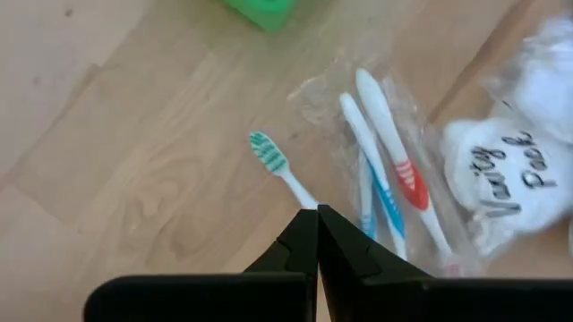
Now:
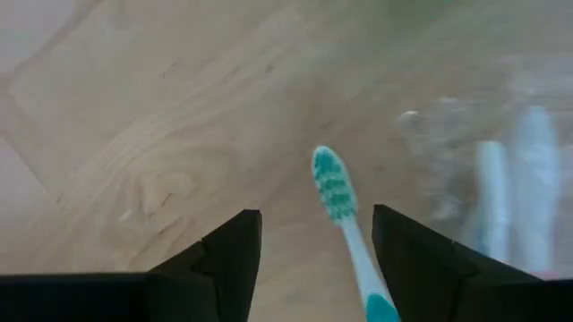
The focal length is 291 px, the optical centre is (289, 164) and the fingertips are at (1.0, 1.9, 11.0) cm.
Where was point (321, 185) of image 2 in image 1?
[259, 152]
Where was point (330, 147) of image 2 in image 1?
[258, 130]
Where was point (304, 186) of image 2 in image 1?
[250, 160]
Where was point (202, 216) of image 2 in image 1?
[190, 205]
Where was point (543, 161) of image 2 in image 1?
[374, 90]
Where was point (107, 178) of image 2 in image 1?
[114, 202]
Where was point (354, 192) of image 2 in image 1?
[282, 152]
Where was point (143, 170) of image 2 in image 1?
[139, 188]
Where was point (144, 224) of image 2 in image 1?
[149, 227]
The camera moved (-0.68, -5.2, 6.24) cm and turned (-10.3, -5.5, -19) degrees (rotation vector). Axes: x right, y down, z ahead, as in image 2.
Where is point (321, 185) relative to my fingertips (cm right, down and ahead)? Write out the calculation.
Same point in image 1: (259, 152)
Lens distortion: small
With the camera's turn undone = (259, 152) rotated by (10.3, 5.5, 19) degrees = (301, 95)
Parallax in y = 95 - 185 = -90 px
Pixels from centre = 95 - 164 = -69 px
Depth = (focal length × move down - pixels from centre × move ahead) / parallax = (291 × (-5.2) - (-69) × 6.24) / (-90) = (-1513.2 - (-430.56)) / (-90) = -1082.64 / (-90) = 12.0 cm
Right of the camera = (x - centre x) × depth / focal length = (321 - 289) × 12.0 / 291 = 1.3 cm
Down from the camera = (y - centre y) × depth / focal length = (185 - 164) × 12.0 / 291 = 0.9 cm
Offset = (right, down, depth) - fingertips = (1.3, 0.9, 12.0) - (1.0, 1.9, 11.0) = (0.3, -1.0, 1.0) cm
If I closed now, would that point be between the fingertips? maybe
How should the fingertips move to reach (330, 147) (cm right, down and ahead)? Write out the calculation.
Same point in image 1: (258, 130)
Lens distortion: small
With the camera's turn undone = (258, 130) rotated by (10.3, 5.5, 19) degrees = (307, 72)
Parallax in y = 72 - 147 = -75 px
Pixels from centre = 72 - 164 = -92 px
Depth = (focal length × move down - pixels from centre × move ahead) / parallax = (291 × (-5.2) - (-92) × 6.24) / (-75) = (-1513.2 - (-574.08)) / (-75) = -939.12 / (-75) = 12.5 cm
Right of the camera = (x - centre x) × depth / focal length = (330 - 289) × 12.5 / 291 = 1.8 cm
Down from the camera = (y - centre y) × depth / focal length = (147 - 164) × 12.5 / 291 = -0.7 cm
Offset = (right, down, depth) - fingertips = (1.8, -0.7, 12.5) - (1.0, 1.9, 11.0) = (0.8, -2.6, 1.5) cm
If I closed now, would that point be between the fingertips? no
